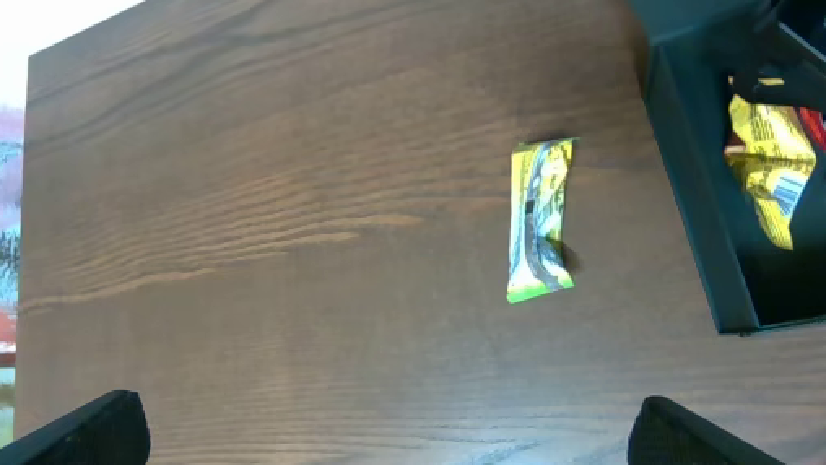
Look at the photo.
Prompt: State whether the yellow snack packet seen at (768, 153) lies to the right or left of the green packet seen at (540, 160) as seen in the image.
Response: right

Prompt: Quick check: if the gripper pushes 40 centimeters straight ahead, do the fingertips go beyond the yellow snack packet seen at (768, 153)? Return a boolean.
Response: true

